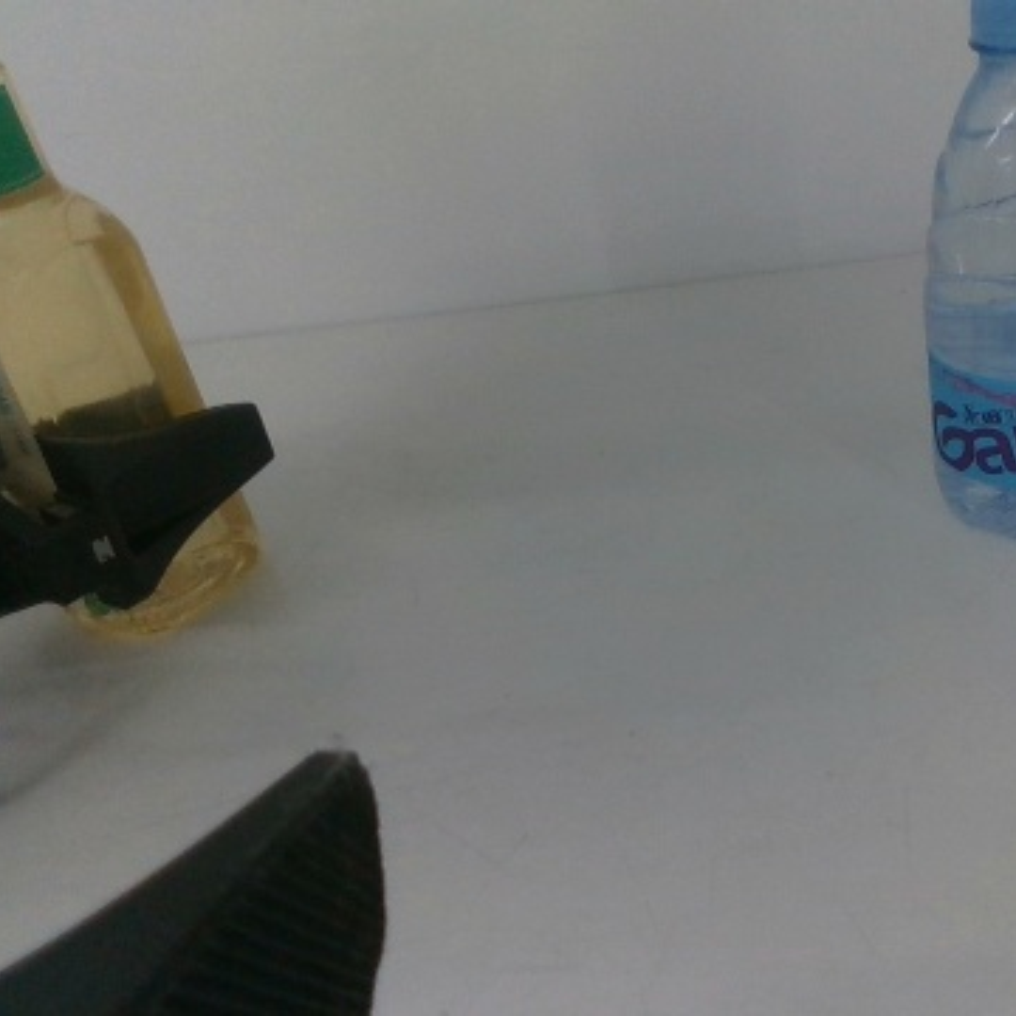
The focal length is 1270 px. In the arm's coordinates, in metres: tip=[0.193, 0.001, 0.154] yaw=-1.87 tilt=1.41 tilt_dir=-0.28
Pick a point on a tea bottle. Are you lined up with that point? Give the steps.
Tea bottle: at (32, 340)
Spot straight below the gripper: below the image
Gap right in the image ≈ -0.205 m
Gap up in the image ≈ 0.261 m
Image right, in the arm's axes = (cos(yaw), sin(yaw)) = (cos(-1.87), sin(-1.87)) = (-0.295, -0.956)
Image up, in the arm's axes = (-sin(yaw), cos(yaw)) = (0.956, -0.295)
Move = gap right * image right + gap up * image up = -0.205 * (-0.295, -0.956) + 0.261 * (0.956, -0.295) = (0.310, 0.119) m
Goal = tip + move = (0.193, 0.001) + (0.310, 0.119) = (0.503, 0.120) m
Distance to move = sqrt(0.310^2 + 0.119^2) = 0.332 m
Lined up (within 0.02 m)? 0.332 >= 0.02, so no
